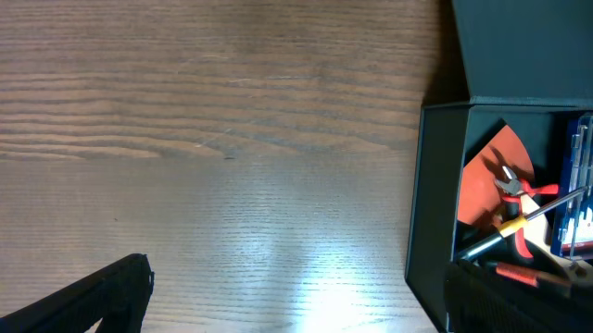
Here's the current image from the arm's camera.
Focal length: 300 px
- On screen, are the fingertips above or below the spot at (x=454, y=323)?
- Above
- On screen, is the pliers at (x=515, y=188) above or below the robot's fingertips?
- Above
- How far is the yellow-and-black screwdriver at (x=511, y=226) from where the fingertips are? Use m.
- 0.254 meters
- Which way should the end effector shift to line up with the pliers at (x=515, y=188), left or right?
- Right
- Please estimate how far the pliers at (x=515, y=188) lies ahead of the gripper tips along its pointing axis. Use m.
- 0.156 meters
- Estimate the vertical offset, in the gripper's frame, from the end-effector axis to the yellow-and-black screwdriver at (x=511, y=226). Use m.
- Down by 0.091 meters
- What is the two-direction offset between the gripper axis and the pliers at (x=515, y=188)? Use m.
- Right by 0.190 meters, down by 0.060 meters
